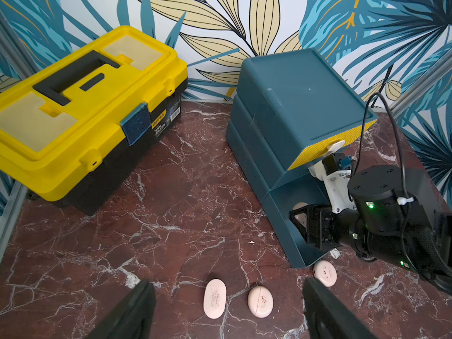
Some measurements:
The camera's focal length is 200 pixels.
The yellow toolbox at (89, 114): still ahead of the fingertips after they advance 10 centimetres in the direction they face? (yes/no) Yes
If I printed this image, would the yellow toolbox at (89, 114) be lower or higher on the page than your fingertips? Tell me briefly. In the image, the yellow toolbox at (89, 114) appears higher than the fingertips.
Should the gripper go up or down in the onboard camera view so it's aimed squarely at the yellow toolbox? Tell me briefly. In the picture, up.
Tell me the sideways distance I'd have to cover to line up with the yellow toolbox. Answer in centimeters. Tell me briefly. 22 centimetres left, approximately.
